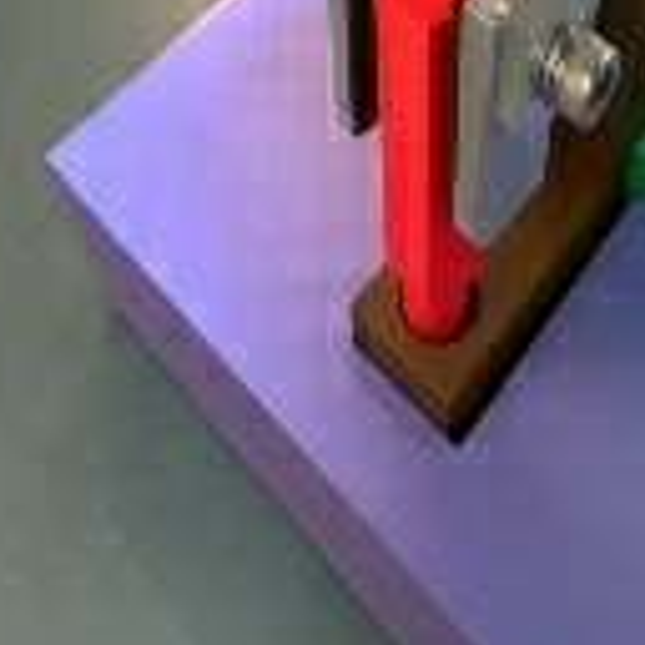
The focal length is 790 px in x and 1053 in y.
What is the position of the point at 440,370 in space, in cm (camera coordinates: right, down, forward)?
(2.6, 0.8, 17.1)

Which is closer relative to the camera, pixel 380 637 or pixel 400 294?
pixel 400 294

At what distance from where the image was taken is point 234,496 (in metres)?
0.234

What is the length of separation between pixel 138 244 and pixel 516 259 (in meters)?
0.097

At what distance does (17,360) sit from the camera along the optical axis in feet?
0.866

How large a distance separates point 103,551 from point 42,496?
2.5 cm

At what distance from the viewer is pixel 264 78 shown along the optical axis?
0.230m

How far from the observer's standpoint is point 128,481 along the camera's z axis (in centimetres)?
24.1

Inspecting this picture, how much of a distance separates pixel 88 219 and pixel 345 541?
0.324ft

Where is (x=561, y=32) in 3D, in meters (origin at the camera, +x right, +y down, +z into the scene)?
(0.034, -0.031, 0.110)

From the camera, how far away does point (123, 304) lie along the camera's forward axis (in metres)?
0.251

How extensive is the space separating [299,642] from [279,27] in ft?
0.440

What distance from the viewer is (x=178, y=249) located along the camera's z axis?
20.6 centimetres

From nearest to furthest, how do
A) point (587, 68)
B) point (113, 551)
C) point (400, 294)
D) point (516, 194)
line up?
point (587, 68), point (516, 194), point (400, 294), point (113, 551)

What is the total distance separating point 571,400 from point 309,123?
9.4 centimetres

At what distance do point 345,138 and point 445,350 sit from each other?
2.55 inches

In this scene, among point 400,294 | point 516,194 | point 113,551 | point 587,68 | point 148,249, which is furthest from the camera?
point 113,551

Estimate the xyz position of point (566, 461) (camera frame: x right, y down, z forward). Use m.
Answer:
(0.054, 0.023, 0.169)

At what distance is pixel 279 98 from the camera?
226 mm

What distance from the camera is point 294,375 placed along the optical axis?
0.186 metres

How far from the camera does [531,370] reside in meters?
0.179

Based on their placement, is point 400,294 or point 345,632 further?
point 345,632

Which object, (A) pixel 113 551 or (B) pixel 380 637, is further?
(A) pixel 113 551
